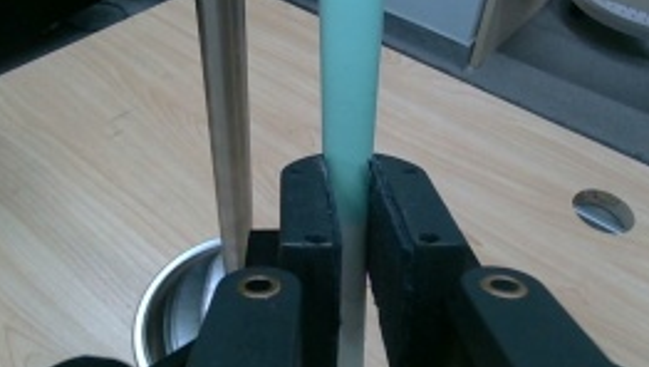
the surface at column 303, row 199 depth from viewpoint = 8.6 centimeters
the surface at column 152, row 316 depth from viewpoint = 36.5 centimeters
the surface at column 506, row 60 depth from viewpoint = 169.0 centimeters
